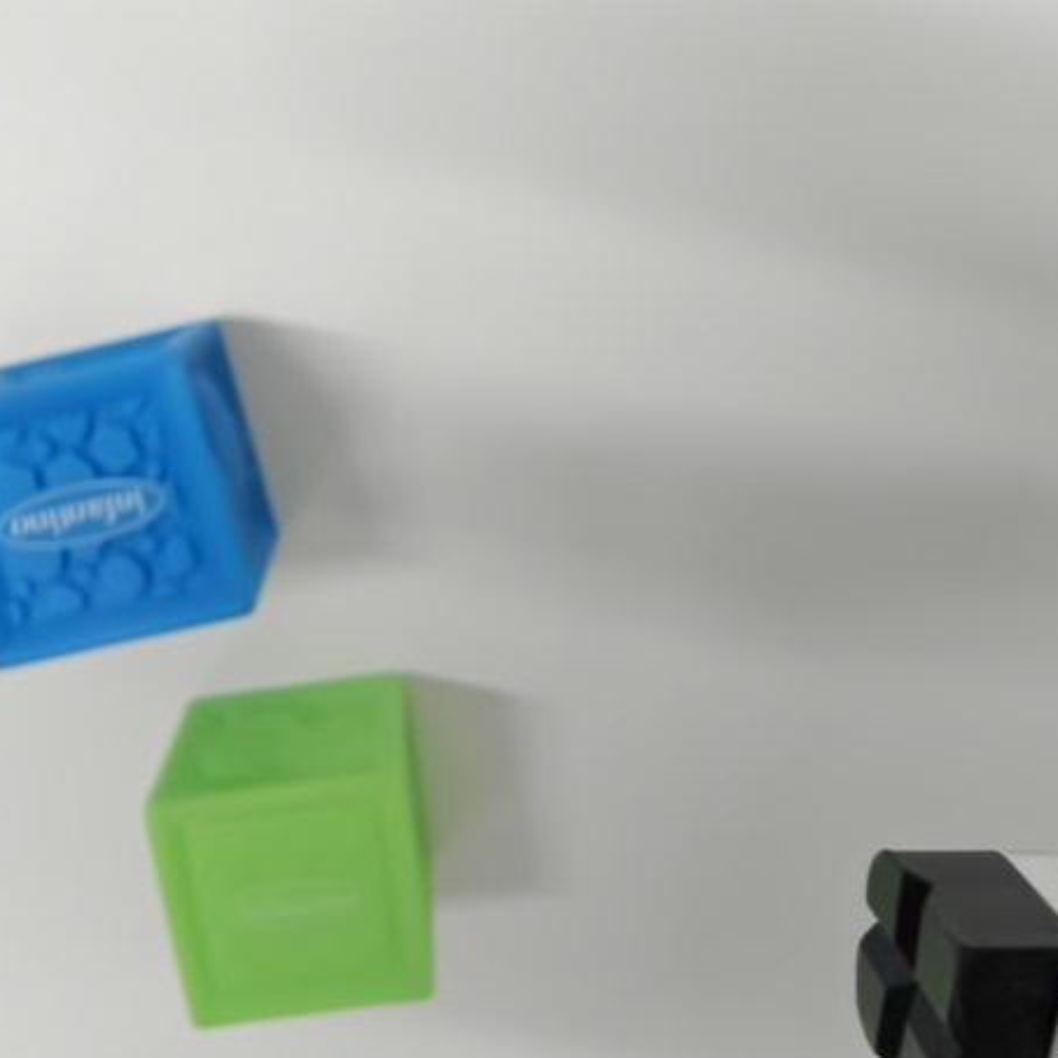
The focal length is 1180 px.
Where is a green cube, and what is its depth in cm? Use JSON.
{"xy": [290, 853], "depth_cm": 24.6}
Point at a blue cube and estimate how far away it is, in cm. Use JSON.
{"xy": [94, 496], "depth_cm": 22.4}
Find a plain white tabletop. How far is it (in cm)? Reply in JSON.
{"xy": [776, 353], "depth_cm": 26.8}
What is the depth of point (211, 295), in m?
0.263
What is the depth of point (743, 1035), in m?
0.323
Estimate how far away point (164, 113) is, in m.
0.252
